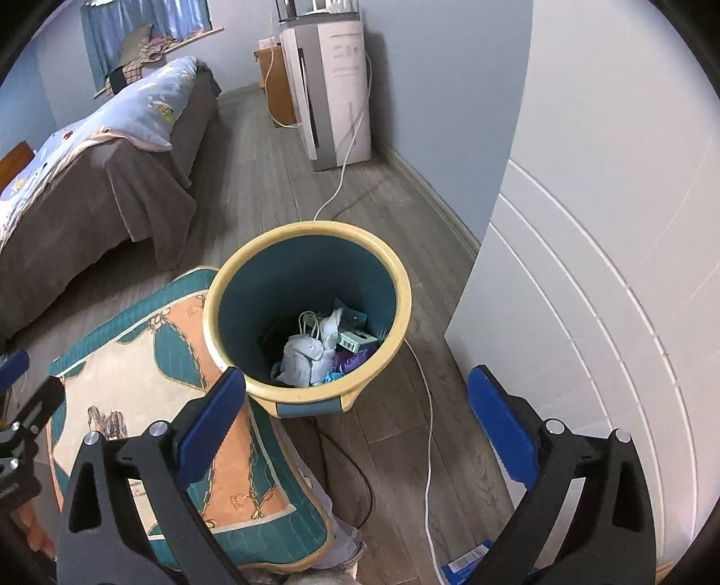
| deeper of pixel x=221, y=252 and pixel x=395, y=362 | pixel x=221, y=252 |
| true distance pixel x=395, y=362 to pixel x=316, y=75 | 0.85 meters |
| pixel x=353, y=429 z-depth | 0.47 meters |
